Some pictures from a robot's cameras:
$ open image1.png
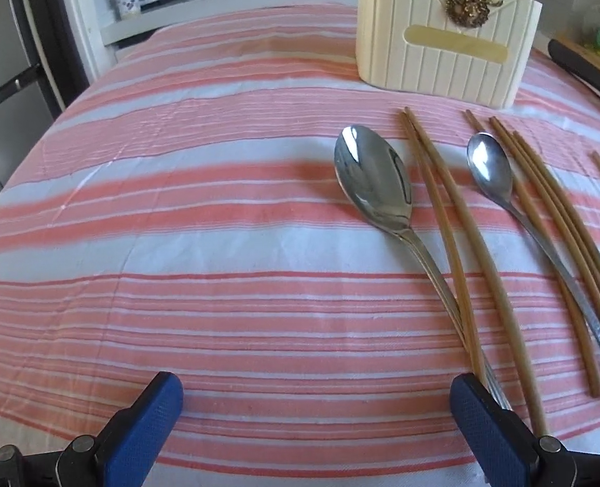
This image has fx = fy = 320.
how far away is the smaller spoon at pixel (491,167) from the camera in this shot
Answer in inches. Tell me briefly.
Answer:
Roughly 6.4 inches from the viewpoint.
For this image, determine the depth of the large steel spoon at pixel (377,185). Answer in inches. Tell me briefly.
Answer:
Roughly 6.0 inches.
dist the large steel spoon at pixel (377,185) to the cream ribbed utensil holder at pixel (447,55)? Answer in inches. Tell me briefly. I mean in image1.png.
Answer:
Approximately 7.0 inches.
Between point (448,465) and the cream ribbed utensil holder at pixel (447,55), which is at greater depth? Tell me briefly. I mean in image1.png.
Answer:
the cream ribbed utensil holder at pixel (447,55)
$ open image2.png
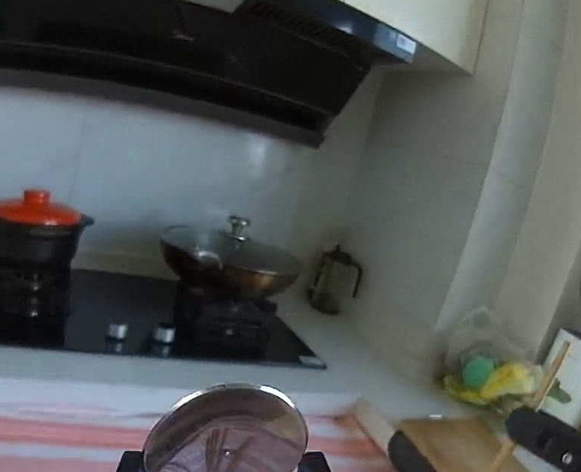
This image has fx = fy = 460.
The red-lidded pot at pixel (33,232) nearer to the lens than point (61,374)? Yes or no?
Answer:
no
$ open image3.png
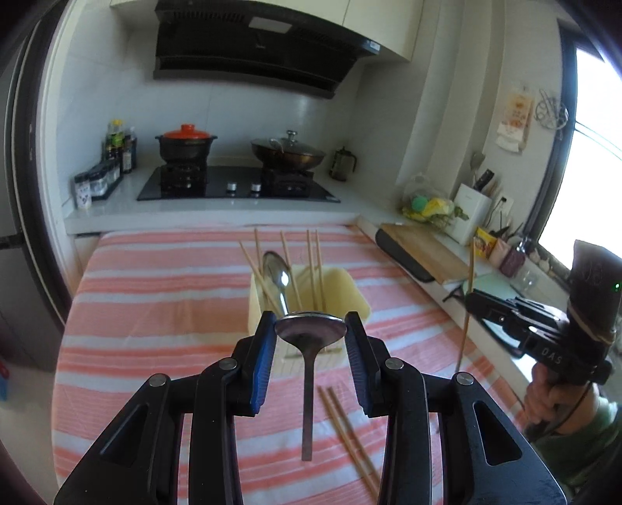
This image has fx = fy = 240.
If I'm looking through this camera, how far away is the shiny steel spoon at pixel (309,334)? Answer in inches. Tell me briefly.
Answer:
About 4.7 inches.
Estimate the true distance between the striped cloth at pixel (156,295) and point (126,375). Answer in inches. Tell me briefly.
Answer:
I get 7.3 inches.
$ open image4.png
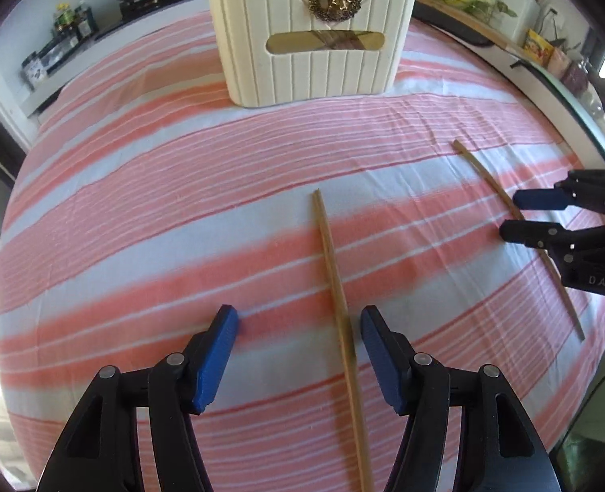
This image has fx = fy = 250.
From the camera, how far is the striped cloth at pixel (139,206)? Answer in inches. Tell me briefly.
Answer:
5.6 inches from the camera.
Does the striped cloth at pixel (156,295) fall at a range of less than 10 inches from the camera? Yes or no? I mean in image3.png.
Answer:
no
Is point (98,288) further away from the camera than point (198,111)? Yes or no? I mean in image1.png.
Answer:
no
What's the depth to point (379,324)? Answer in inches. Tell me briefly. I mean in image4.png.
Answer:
About 3.8 inches from the camera.
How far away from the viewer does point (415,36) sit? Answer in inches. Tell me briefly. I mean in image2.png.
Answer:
The camera is 37.4 inches from point (415,36).
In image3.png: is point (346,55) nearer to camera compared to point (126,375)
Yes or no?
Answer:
no
